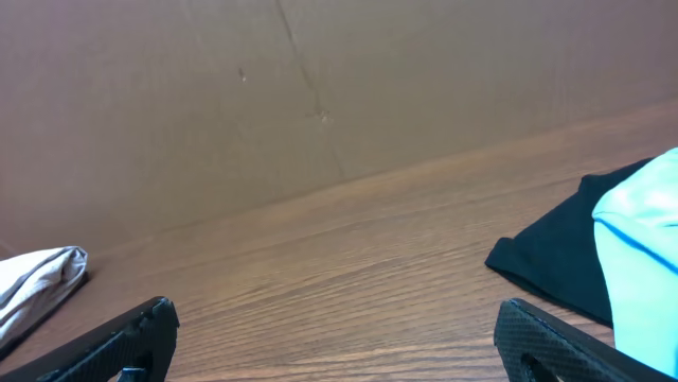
Question: Given the spot at (140, 226) and the spot at (311, 148), return the one farther from the camera. Tell me briefly.
Answer: The spot at (140, 226).

Question: Given the spot at (641, 239) and the spot at (290, 128), return the one farther from the camera. Tell me briefly.
Answer: The spot at (290, 128).

Question: Given the spot at (278, 359) and the spot at (580, 99), return the one farther from the camera. Tell me briefly.
Answer: The spot at (580, 99).

Question: Range to the spot at (251, 91)? No need to be exact. Tell me briefly.
Answer: Roughly 58 centimetres.

Question: Next, the distance between the spot at (311, 148) and the spot at (290, 128). No need to be exact. Tell me briefly.
Answer: About 5 centimetres, straight-line.

